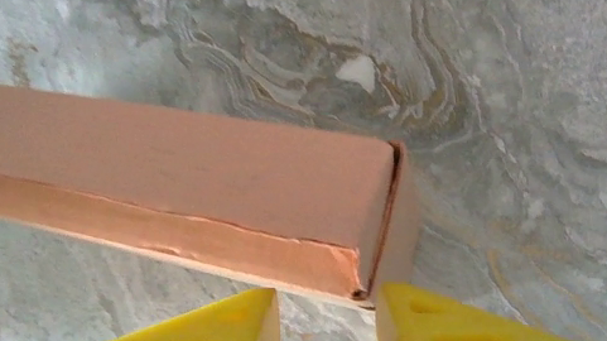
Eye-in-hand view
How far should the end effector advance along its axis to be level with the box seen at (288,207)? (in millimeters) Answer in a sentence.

The along-axis distance from the fingertips to the box seen at (288,207) works out to 32 mm.

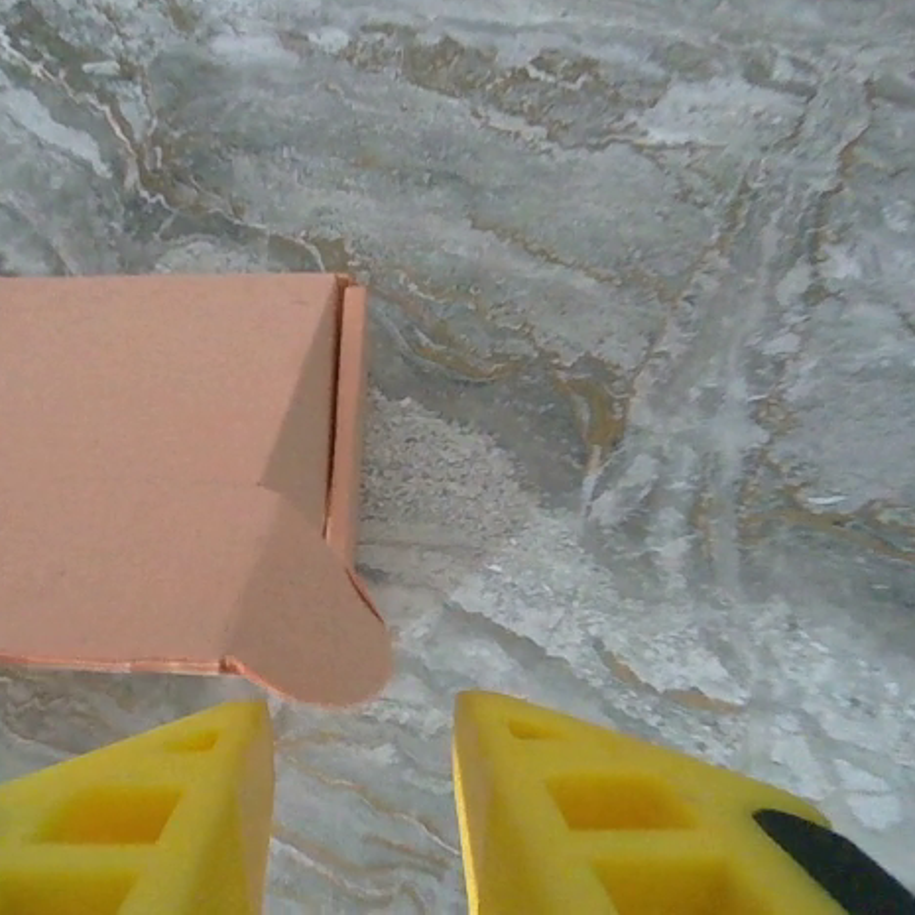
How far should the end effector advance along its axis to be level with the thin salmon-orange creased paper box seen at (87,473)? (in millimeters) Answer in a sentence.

The along-axis distance from the fingertips to the thin salmon-orange creased paper box seen at (87,473) works out to 51 mm.

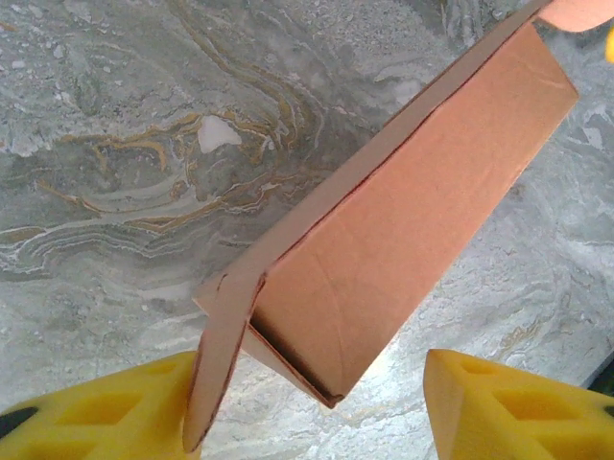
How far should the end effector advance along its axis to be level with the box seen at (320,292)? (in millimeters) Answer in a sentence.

The along-axis distance from the fingertips to the box seen at (320,292) works out to 14 mm.

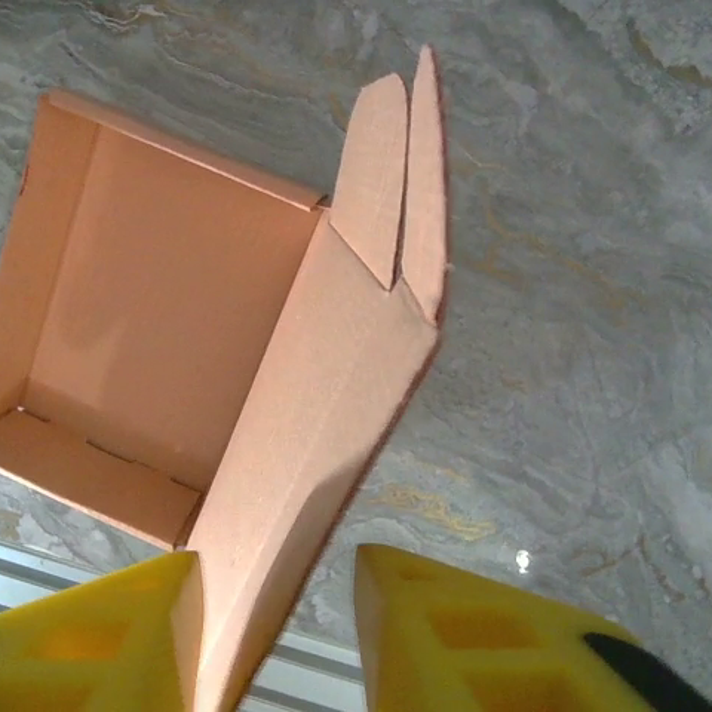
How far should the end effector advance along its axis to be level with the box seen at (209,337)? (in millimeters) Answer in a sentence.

The along-axis distance from the fingertips to the box seen at (209,337) works out to 163 mm.

